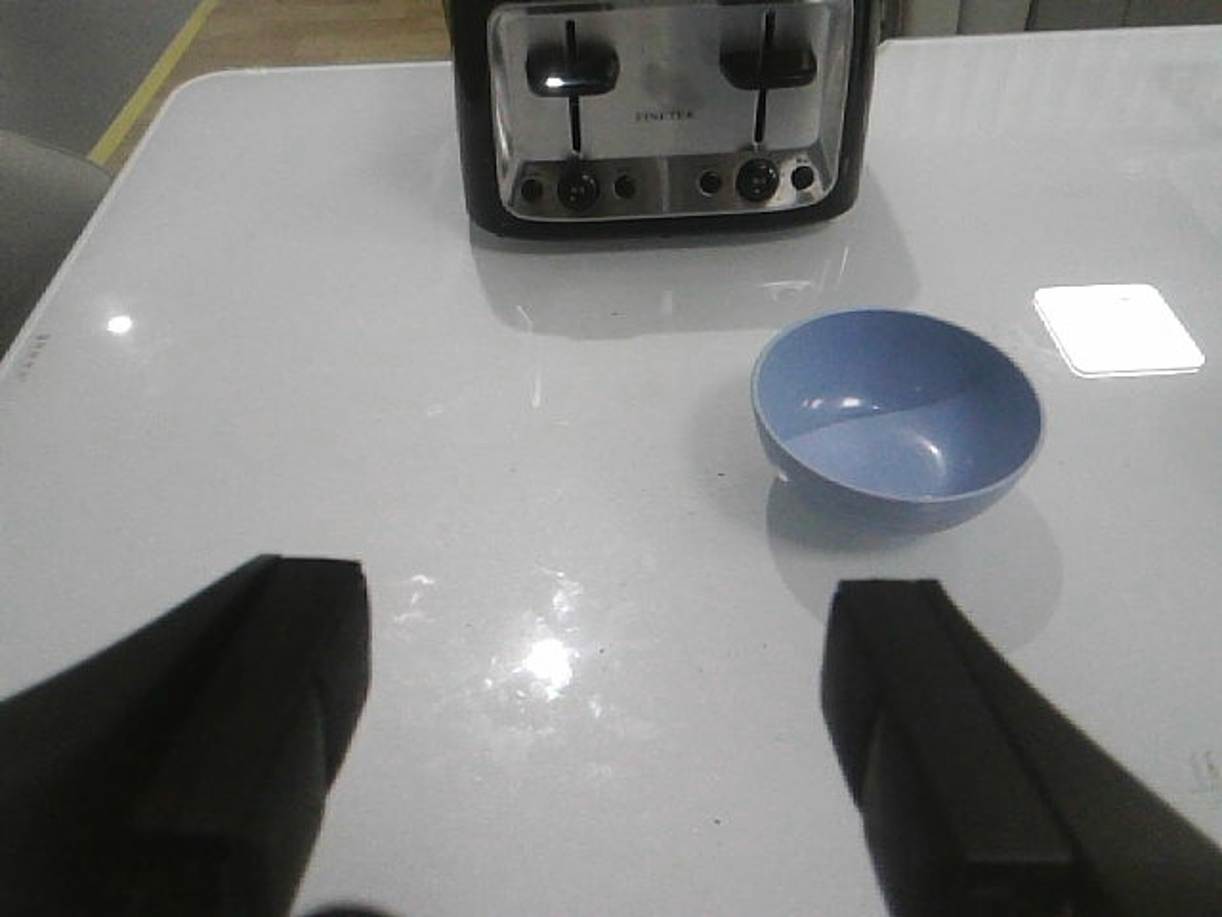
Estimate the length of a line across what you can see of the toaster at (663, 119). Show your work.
Physical span ≈ 25.8 cm
Opposite edges: (459, 119), (865, 119)
Span in the image = 865 − 459 = 406 px
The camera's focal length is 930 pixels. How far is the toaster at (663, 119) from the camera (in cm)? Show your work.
Distance from the camera = focal length × physical span / span in the image = 930 × 25.8 / 406 = 59.1 cm
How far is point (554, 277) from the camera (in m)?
0.622
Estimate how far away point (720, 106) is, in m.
0.579
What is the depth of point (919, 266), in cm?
61.8
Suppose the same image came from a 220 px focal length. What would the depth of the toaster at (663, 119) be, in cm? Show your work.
Distance from the camera = focal length × physical span / span in the image = 220 × 25.8 / 406 = 14.0 cm
